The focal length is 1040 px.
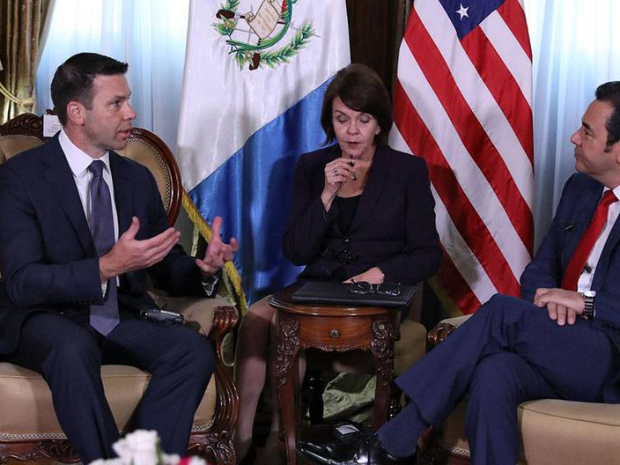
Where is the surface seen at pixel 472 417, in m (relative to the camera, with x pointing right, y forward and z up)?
(0.44, 2.79, -0.50)

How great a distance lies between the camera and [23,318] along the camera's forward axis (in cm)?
307

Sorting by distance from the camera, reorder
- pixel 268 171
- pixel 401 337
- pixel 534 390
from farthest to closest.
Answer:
pixel 268 171 → pixel 401 337 → pixel 534 390

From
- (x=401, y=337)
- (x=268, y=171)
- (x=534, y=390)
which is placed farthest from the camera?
(x=268, y=171)

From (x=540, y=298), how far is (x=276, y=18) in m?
1.73

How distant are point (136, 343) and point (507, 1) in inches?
77.0

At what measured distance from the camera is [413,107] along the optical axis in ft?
13.2

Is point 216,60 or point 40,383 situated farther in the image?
point 216,60

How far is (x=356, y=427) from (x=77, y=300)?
1.07m

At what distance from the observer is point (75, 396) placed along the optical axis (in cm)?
283

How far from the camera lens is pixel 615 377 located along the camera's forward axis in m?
2.84

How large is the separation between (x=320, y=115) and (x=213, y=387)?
1.39m

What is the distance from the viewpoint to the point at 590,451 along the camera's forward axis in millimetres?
2668

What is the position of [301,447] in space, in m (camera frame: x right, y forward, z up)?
(-0.03, 3.40, -0.70)

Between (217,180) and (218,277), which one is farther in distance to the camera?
(217,180)

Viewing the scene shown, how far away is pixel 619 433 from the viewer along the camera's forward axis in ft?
8.70

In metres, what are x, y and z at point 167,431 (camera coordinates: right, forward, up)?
(-0.40, 2.96, -0.57)

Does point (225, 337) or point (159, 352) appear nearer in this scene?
point (159, 352)

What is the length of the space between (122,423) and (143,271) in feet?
1.78

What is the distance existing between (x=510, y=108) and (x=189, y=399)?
1753 millimetres

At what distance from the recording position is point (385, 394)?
3268 mm

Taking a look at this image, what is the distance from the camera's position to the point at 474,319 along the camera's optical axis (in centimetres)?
294

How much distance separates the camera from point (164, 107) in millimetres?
4708
